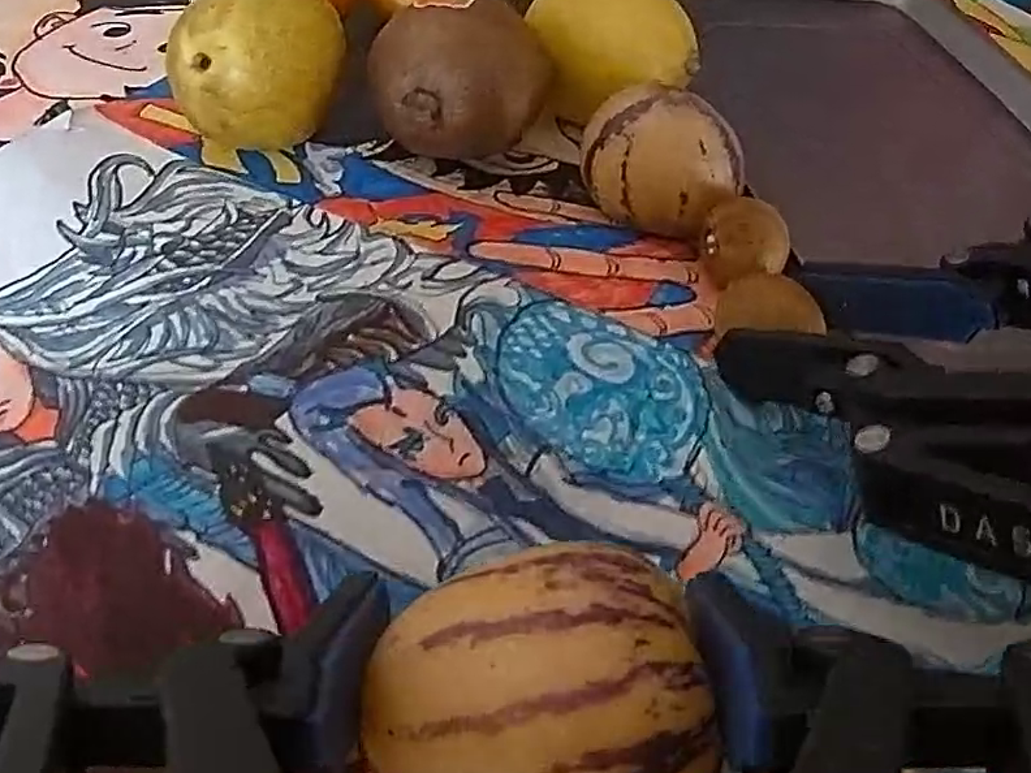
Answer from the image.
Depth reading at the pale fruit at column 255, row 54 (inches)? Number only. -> 9.8
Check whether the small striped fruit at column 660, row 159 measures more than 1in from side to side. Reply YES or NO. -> YES
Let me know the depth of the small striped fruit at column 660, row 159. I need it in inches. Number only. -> 10.7
